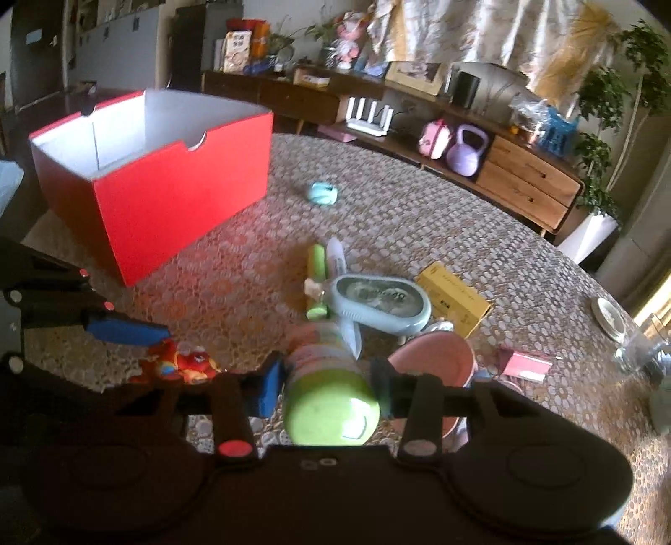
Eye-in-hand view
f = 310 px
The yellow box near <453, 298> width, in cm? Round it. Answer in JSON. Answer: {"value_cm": 4}
